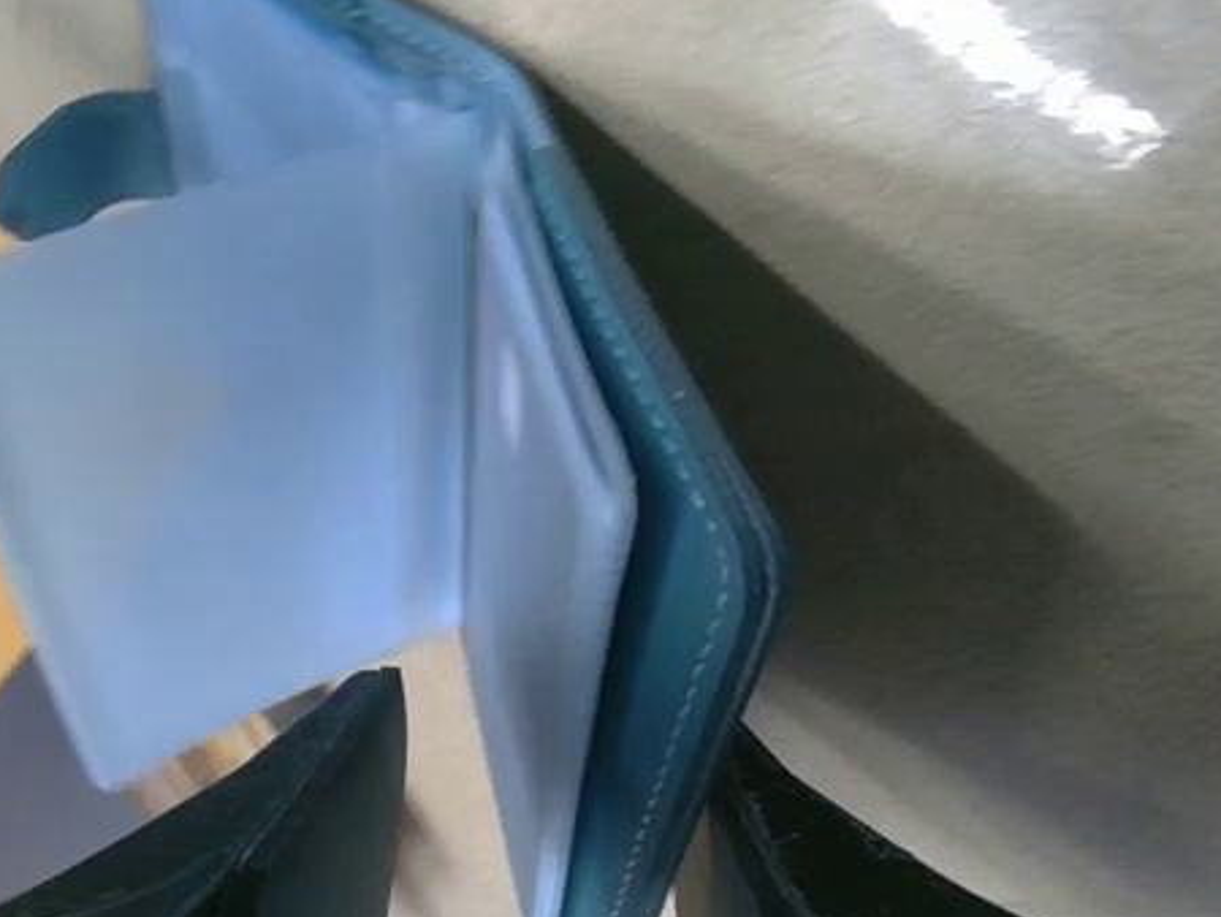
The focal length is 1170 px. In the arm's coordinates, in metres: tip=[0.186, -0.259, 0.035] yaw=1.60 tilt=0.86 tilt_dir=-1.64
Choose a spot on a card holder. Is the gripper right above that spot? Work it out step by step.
Card holder: at (459, 467)
Going straight down, the gripper lands at: (668, 603)
Offset right in the picture ≈ -0.015 m
Offset up in the picture ≈ 0.027 m
Picture right, in the arm's axes = (cos(yaw), sin(yaw)) = (cos(1.60), sin(1.60)) = (-0.029, 1.000)
Picture up, in the arm's axes = (-sin(yaw), cos(yaw)) = (-1.000, -0.029)
Move = offset right * picture right + offset up * picture up = -0.015 * (-0.029, 1.000) + 0.027 * (-1.000, -0.029) = (-0.027, -0.016) m
Goal = tip + move = (0.186, -0.259) + (-0.027, -0.016) = (0.159, -0.275) m
Distance to move = sqrt((-0.027)^2 + (-0.016)^2) = 0.031 m
Lined up (within 0.02 m)? 0.031 >= 0.02, so no
